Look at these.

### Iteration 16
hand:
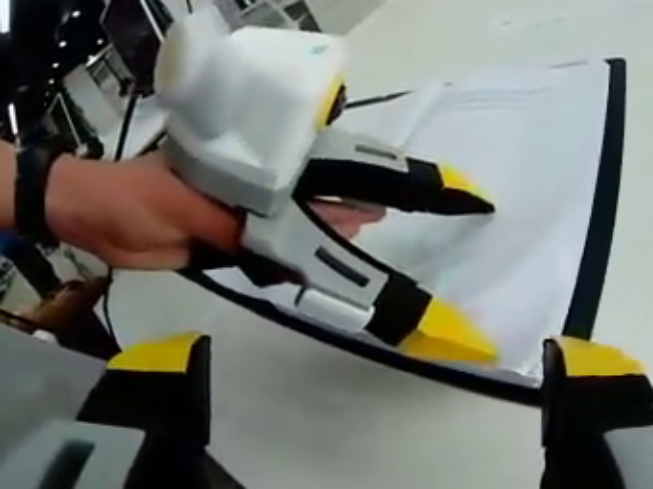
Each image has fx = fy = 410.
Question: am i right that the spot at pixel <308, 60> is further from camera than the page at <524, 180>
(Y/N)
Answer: N

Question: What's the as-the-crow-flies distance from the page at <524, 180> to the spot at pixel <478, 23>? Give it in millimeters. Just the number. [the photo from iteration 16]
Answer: 397

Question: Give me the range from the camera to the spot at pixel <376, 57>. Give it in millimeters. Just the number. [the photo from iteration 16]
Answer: 653


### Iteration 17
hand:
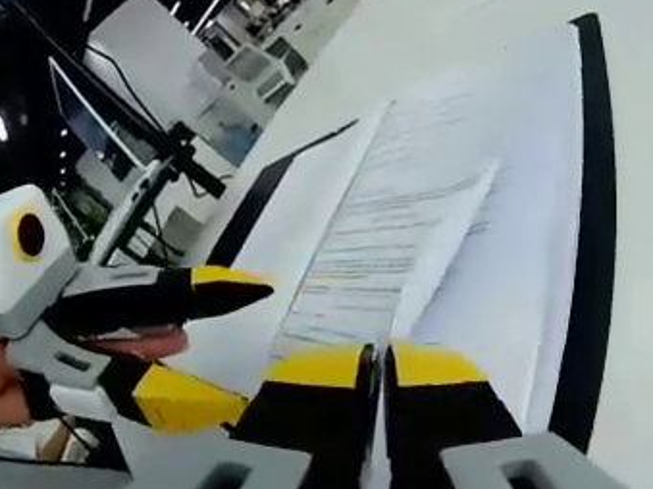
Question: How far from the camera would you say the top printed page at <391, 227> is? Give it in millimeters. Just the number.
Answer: 242

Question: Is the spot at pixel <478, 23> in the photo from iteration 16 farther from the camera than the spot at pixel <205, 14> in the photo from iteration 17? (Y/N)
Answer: N


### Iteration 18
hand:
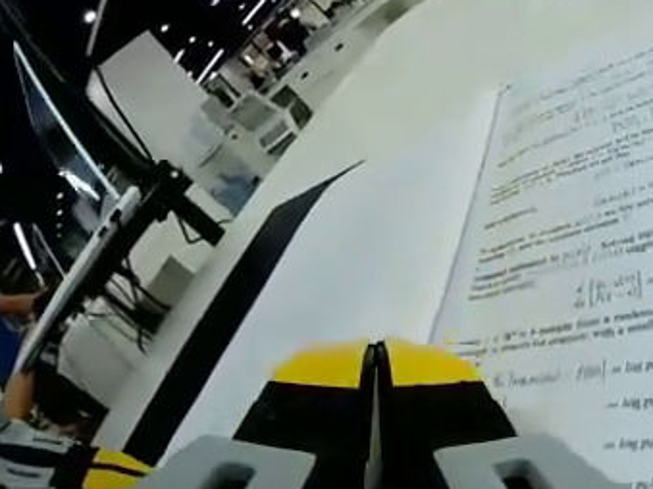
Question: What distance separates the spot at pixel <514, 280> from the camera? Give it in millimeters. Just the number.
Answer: 119


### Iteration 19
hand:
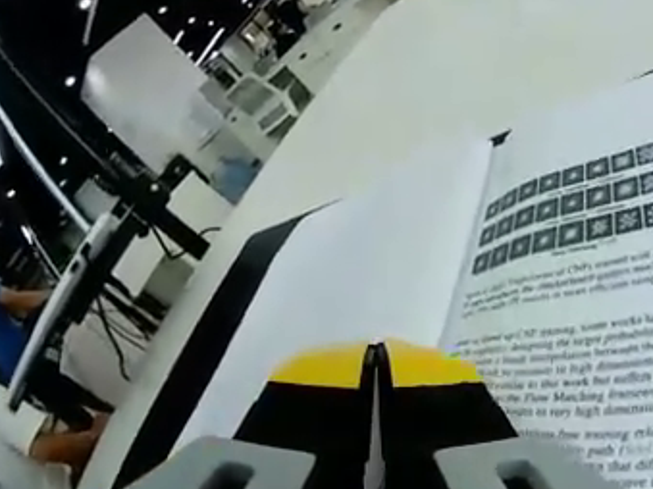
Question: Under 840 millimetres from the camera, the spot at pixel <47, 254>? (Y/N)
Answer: N

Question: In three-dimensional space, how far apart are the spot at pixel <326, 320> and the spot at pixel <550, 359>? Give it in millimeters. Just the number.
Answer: 125

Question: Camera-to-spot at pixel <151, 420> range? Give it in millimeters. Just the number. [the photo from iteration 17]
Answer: 160

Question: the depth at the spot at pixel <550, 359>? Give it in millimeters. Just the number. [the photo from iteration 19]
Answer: 96

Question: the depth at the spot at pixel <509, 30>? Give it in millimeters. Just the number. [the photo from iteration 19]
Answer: 268

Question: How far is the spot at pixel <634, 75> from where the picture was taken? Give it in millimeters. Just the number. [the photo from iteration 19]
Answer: 131

